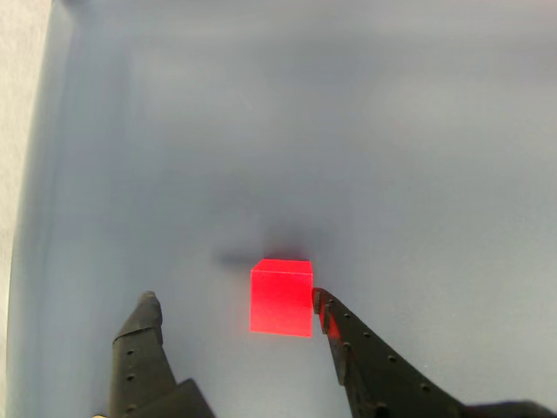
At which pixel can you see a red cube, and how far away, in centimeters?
(282, 296), 11.8 cm
